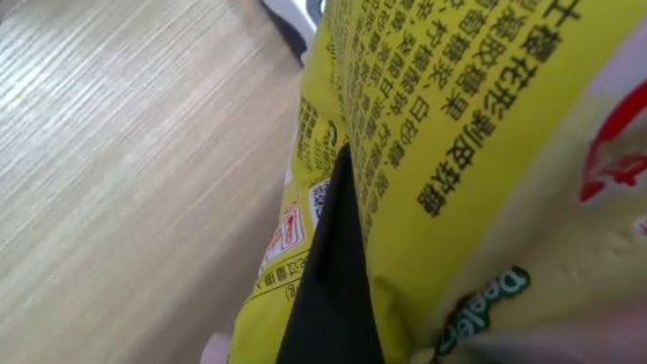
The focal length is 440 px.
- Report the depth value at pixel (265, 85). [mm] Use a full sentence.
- In camera coordinates, pixel (265, 85) has a depth of 419 mm.
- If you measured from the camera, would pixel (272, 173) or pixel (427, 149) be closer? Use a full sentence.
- In the depth comparison of pixel (272, 173) and pixel (427, 149), the closer one is pixel (427, 149).
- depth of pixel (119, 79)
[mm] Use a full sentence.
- In this image, the depth of pixel (119, 79) is roughly 333 mm.
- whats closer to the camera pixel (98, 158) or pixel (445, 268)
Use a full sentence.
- When pixel (98, 158) and pixel (445, 268) are compared by distance to the camera, the closer is pixel (445, 268).
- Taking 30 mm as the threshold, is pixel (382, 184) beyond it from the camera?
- yes
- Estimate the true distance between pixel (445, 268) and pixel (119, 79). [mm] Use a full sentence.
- The vector from pixel (445, 268) to pixel (119, 79) has a length of 330 mm.
